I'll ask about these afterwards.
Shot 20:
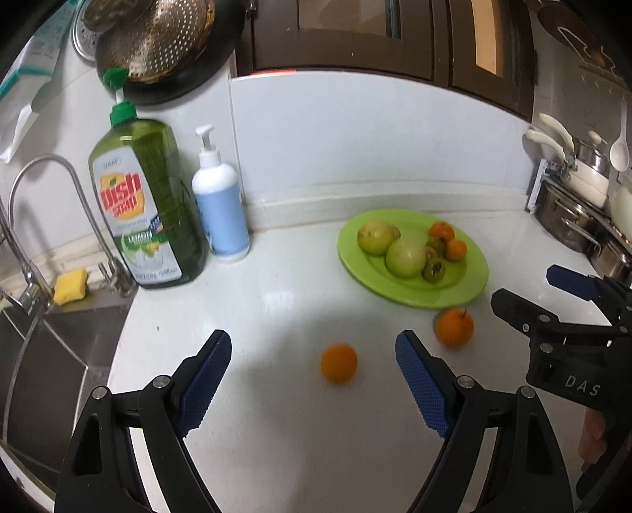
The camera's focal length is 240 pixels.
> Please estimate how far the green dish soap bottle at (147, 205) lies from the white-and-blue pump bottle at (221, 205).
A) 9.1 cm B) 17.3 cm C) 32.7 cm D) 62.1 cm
A) 9.1 cm
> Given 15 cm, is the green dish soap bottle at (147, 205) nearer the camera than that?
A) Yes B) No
B) No
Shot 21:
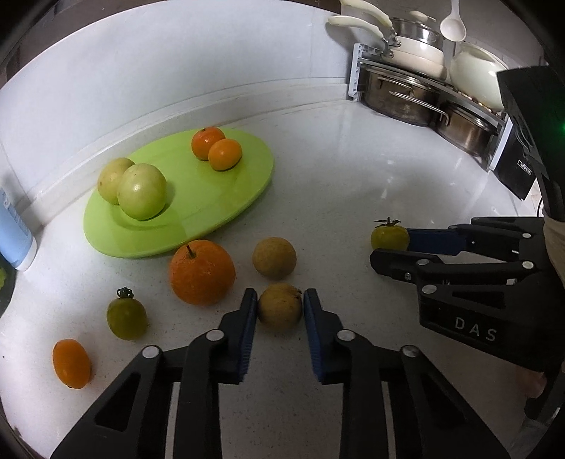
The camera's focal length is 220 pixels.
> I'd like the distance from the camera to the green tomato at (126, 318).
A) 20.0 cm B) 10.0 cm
B) 10.0 cm
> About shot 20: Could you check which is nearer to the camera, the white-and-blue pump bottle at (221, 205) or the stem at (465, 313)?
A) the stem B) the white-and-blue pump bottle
A) the stem
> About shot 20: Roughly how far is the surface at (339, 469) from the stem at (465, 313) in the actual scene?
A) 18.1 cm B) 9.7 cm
A) 18.1 cm
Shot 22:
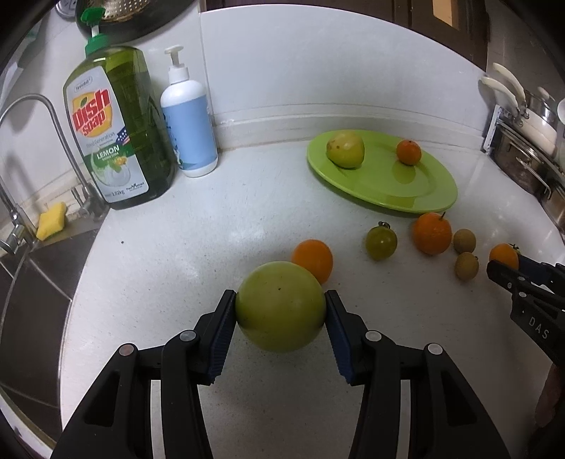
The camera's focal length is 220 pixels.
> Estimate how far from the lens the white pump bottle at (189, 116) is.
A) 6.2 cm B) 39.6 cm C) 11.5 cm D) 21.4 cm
D) 21.4 cm
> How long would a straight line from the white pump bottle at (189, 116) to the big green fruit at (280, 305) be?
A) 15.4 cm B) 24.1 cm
B) 24.1 cm
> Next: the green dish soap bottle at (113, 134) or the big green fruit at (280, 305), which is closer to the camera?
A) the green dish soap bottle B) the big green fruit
B) the big green fruit
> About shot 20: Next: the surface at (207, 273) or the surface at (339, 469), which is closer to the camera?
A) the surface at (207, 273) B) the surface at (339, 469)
B) the surface at (339, 469)
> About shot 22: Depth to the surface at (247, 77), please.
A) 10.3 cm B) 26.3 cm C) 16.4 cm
B) 26.3 cm
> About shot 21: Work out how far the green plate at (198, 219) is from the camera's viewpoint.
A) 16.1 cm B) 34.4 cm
A) 16.1 cm
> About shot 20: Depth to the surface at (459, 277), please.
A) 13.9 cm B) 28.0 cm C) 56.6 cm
B) 28.0 cm
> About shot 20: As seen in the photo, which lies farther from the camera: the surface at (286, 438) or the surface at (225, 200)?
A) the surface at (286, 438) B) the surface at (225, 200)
B) the surface at (225, 200)
